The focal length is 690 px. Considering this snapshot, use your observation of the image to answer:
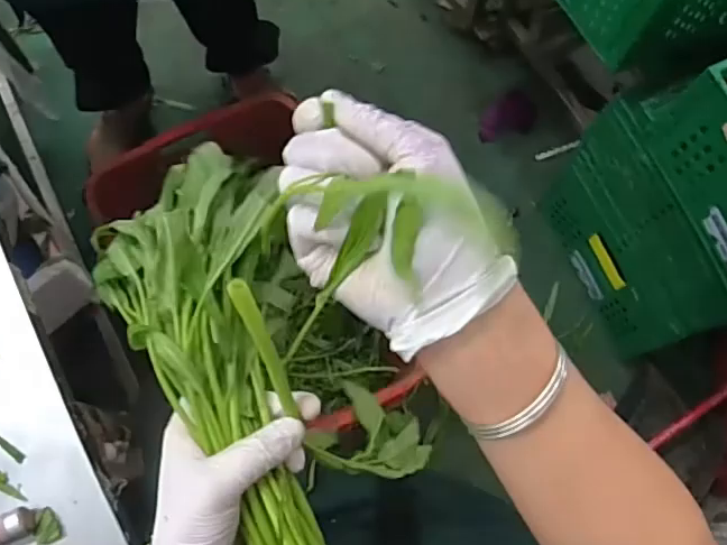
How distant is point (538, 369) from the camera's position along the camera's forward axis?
291 mm

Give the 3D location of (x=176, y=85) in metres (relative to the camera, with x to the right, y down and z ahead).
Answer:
(-0.416, -0.447, 1.528)

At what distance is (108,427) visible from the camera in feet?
2.202

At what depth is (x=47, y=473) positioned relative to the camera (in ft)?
1.774

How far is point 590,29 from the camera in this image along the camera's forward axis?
38.08 inches

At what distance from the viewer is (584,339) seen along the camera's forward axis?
1.374 meters

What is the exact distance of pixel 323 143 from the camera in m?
0.295

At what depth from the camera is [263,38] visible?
4.425ft

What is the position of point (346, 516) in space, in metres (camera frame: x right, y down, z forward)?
(-0.011, 0.205, 0.560)

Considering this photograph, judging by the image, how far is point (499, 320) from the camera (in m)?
0.283

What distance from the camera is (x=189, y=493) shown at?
32.6cm
